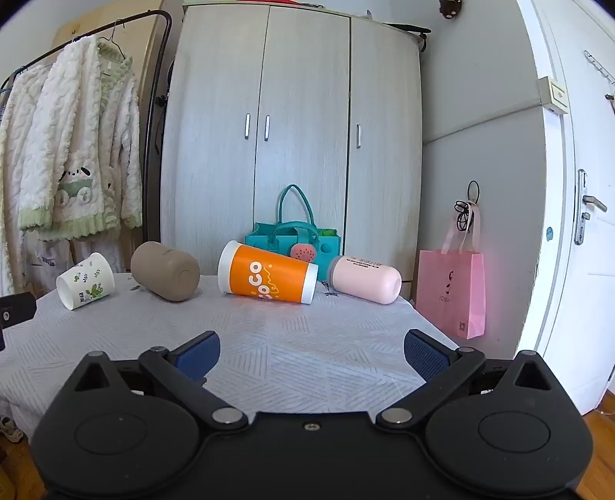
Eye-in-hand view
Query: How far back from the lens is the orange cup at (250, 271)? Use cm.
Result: 39.0 centimetres
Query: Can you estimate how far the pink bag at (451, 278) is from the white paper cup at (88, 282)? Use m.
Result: 0.945 metres
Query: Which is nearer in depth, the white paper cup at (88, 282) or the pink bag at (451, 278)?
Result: the white paper cup
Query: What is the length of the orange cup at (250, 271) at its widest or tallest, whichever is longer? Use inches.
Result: 5.4 inches
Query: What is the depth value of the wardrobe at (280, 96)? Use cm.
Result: 92.7 centimetres
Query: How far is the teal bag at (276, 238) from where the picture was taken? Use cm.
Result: 84.0 centimetres
